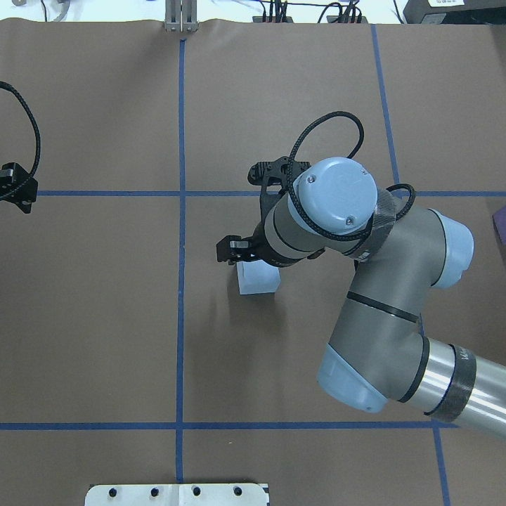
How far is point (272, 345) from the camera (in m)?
0.802
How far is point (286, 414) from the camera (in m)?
0.765
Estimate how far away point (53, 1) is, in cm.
119.8
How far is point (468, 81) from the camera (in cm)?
99.1
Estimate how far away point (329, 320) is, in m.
0.820
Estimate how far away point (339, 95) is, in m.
0.979
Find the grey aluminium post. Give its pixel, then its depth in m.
(180, 16), 0.991 m
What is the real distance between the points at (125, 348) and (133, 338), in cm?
2.0
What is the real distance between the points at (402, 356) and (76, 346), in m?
0.506
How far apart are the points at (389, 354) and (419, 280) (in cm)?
8.0
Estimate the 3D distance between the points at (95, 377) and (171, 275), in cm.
20.8
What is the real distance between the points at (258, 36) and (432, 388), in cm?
80.6
